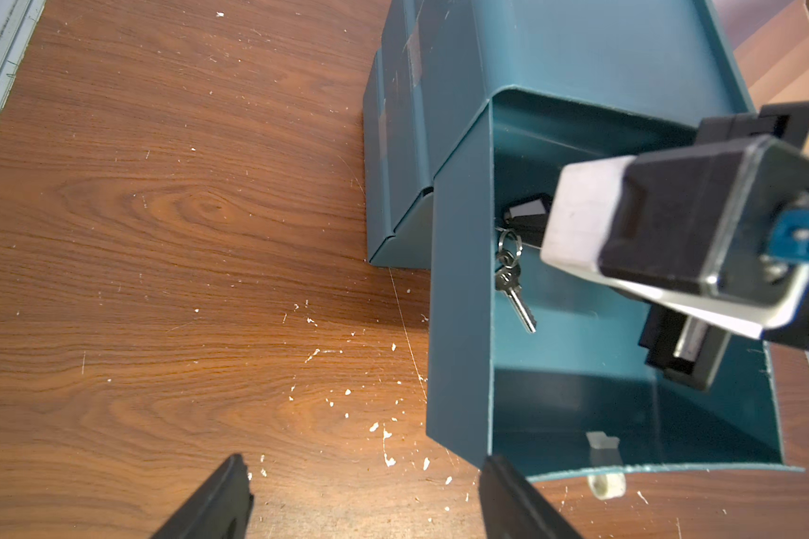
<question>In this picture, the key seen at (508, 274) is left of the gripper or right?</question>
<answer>right</answer>
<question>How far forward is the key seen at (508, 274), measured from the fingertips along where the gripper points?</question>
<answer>0.119m</answer>
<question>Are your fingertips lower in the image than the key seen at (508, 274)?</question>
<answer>yes</answer>
